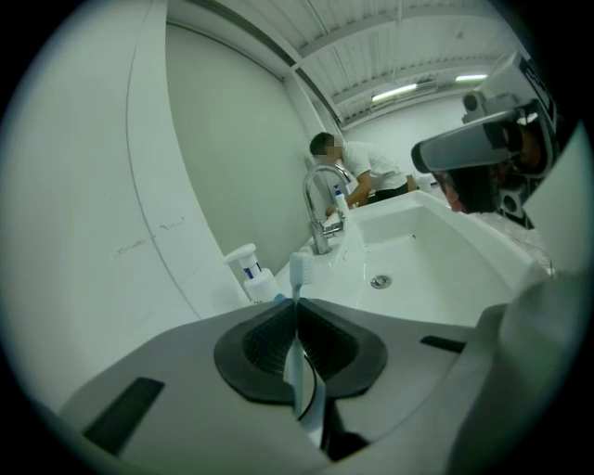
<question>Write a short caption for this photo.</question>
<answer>Gripper holding a toothbrush beside a sink</answer>
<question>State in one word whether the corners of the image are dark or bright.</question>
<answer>Dark</answer>
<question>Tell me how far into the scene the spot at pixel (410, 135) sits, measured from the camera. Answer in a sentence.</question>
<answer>I'd estimate 277.2 centimetres.</answer>
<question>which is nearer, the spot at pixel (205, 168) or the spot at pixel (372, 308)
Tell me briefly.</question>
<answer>The spot at pixel (372, 308), it seems.</answer>
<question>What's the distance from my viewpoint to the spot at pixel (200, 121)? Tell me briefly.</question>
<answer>Roughly 37.9 centimetres.</answer>
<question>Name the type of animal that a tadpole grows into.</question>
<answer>A frog or toad</answer>
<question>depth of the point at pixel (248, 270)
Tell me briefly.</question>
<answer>Depth: 20.2 centimetres.</answer>
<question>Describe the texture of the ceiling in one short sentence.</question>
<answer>The ceiling is ribbed with parallel ridges.</answer>
